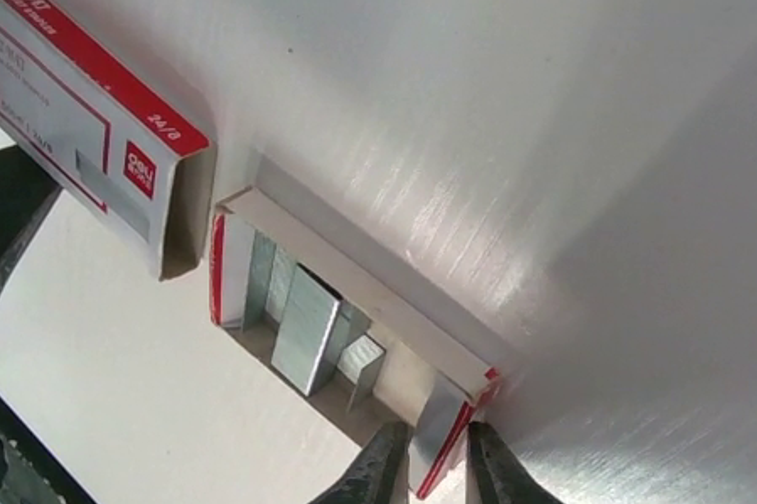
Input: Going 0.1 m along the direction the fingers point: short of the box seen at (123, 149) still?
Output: No
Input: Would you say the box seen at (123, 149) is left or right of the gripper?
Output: Left
